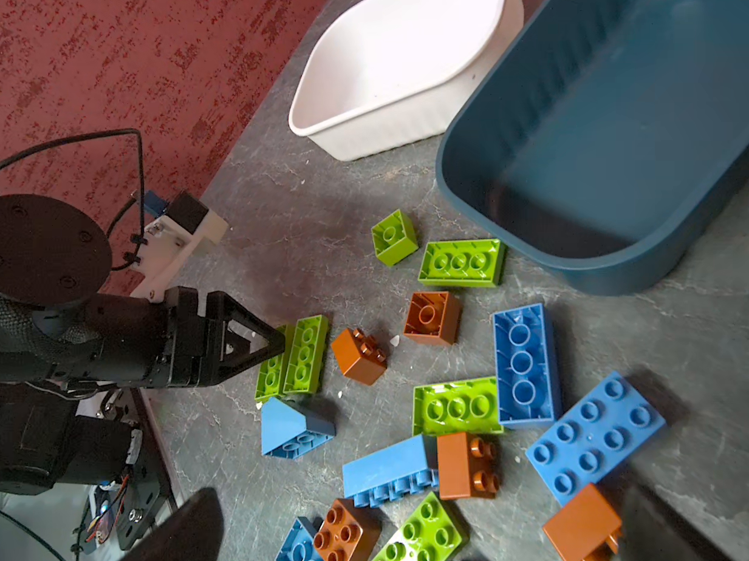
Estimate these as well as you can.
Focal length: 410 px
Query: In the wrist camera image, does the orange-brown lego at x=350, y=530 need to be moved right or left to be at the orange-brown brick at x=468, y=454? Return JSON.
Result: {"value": "right"}
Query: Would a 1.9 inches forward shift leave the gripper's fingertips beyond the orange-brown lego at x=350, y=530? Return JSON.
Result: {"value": false}
